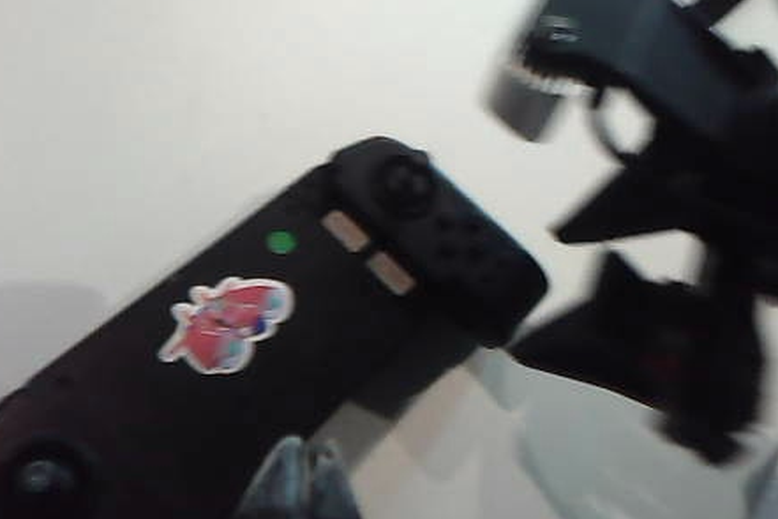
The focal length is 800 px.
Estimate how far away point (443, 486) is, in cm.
32.2
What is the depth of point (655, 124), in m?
0.239
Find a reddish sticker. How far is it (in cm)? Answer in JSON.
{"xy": [223, 322], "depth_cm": 28.6}
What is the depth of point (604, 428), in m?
0.361
